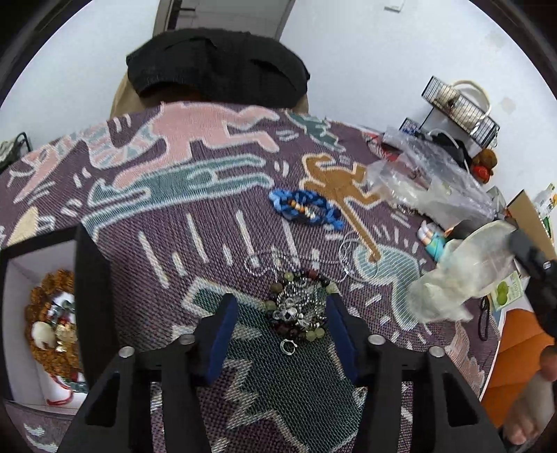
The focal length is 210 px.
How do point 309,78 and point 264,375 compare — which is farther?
point 309,78

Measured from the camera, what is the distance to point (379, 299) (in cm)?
19.9

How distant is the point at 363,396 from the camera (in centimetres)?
13.6

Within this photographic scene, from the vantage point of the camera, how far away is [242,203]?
0.22m

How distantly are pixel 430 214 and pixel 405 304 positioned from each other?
144 millimetres

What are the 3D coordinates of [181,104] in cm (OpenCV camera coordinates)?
(-15.0, -21.0, 25.0)

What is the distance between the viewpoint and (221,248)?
181mm

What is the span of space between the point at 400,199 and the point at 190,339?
11.67 inches

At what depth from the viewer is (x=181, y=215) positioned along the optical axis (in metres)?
0.19

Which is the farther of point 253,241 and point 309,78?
point 309,78

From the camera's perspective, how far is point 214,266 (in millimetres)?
169

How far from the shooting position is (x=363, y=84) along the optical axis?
2.441 feet

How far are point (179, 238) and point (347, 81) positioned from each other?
3.611 ft

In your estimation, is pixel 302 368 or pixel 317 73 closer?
pixel 302 368

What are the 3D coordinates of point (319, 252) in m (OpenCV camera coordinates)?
(0.039, 0.010, 0.210)

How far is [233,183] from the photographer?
0.747 ft

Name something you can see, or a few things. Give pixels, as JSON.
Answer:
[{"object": "open box", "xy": [87, 279]}, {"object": "crumpled translucent plastic bag", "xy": [460, 275]}, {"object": "blue braided bracelet", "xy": [306, 209]}]

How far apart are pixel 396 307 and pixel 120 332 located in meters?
0.26
